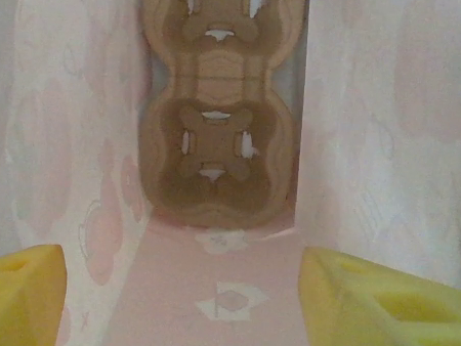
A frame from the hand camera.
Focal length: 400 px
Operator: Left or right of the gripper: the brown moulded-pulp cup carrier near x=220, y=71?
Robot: right
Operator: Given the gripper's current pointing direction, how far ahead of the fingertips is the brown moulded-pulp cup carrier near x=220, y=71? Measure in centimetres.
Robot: 18.8 cm
